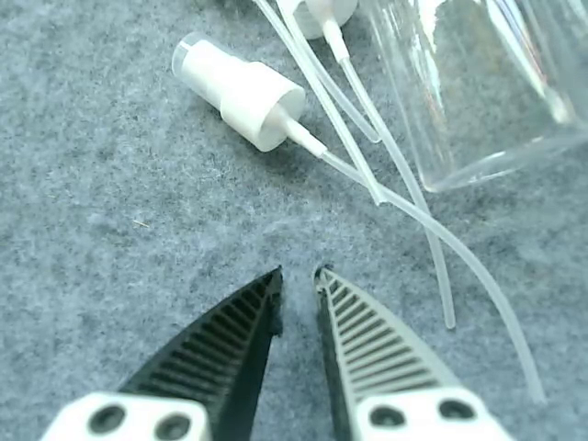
pixel (x=265, y=325) z-depth: 11.2 cm
pixel (x=498, y=24) z-depth: 13.1 cm
pixel (x=563, y=306) z-depth: 12.3 cm
pixel (x=389, y=184) z-depth: 13.4 cm
pixel (x=209, y=354) z-depth: 9.5 cm
pixel (x=447, y=117) z-depth: 13.2 cm
camera-to-pixel (x=295, y=60) distance: 14.3 cm
